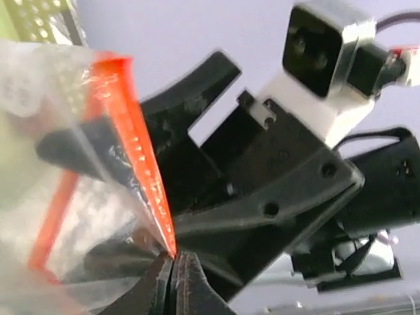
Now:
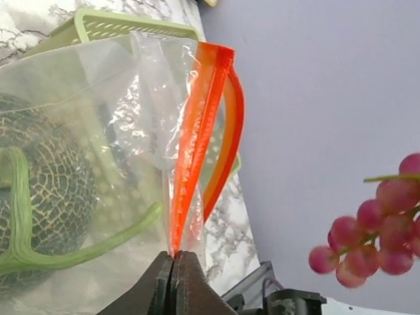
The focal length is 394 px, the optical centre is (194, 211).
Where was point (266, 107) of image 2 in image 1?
[136, 46]
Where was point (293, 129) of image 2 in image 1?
[165, 72]
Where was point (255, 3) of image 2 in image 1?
out of view
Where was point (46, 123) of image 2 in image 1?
out of view
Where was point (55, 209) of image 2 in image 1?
out of view
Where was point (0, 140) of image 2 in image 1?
out of view
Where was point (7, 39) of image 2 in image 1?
out of view
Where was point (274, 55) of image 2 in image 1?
out of view
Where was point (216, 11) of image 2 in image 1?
out of view
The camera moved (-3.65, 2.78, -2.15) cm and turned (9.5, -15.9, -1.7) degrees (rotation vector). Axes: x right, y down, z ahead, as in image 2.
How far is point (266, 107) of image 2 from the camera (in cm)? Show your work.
In image 1: (136, 46)
Lens distortion: small
Corrected for the turn = (136, 46) rotated by (-9.5, 15.9, 1.7) degrees = (250, 119)
Disparity in x = 250 - 266 = -16 px
Pixels from centre = 250 - 194 = 56 px
Depth = (focal length · move right - pixels from centre · move ahead) / disparity = (394 · (-3.65) - 56 · (-2.15)) / (-16) = (-1438.1 - (-120.4)) / (-16) = -1317.7 / (-16) = 82.4 cm
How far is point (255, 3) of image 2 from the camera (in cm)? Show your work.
In image 1: out of view, so can't triangulate
Estimated depth ≈ 82.9 cm
